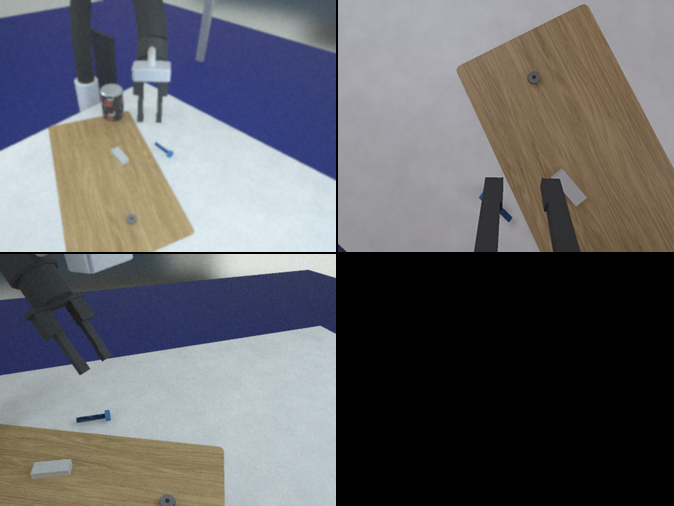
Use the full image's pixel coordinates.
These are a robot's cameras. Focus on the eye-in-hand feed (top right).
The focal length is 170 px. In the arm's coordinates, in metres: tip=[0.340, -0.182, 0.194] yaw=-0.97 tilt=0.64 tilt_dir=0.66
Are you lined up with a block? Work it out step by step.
Block: at (569, 188)
Going straight down, the gripper lands at: (519, 152)
Error right in the picture ≈ 0.087 m
Error up in the picture ≈ -0.057 m
Picture right, in the arm's axes = (cos(yaw), sin(yaw)) = (cos(-0.97), sin(-0.97)) = (0.565, -0.825)
Picture up, in the arm's axes = (-sin(yaw), cos(yaw)) = (0.825, 0.565)
Move = error right × picture right + error up × picture up = 0.087 × (0.565, -0.825) + (-0.057) × (0.825, 0.565) = (0.002, -0.104) m
New position = tip + move = (0.340, -0.182) + (0.002, -0.104) = (0.342, -0.286) m
Length of the move = √(0.002² + (-0.104)²) = 0.104 m
Lined up (within 0.02 m)? 0.104 ≥ 0.02, so no
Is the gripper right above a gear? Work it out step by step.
Gear: at (533, 75)
Going straight down, the gripper lands at: (519, 152)
Error right in the picture ≈ 0.025 m
Error up in the picture ≈ 0.141 m
Picture right, in the arm's axes = (cos(yaw), sin(yaw)) = (cos(-0.97), sin(-0.97)) = (0.565, -0.825)
Picture up, in the arm's axes = (-sin(yaw), cos(yaw)) = (0.825, 0.565)
Move = error right × picture right + error up × picture up = 0.025 × (0.565, -0.825) + 0.141 × (0.825, 0.565) = (0.130, 0.059) m
New position = tip + move = (0.340, -0.182) + (0.130, 0.059) = (0.470, -0.123) m
Length of the move = √(0.130² + 0.059²) = 0.143 m
Lined up (within 0.02 m)? 0.143 ≥ 0.02, so no
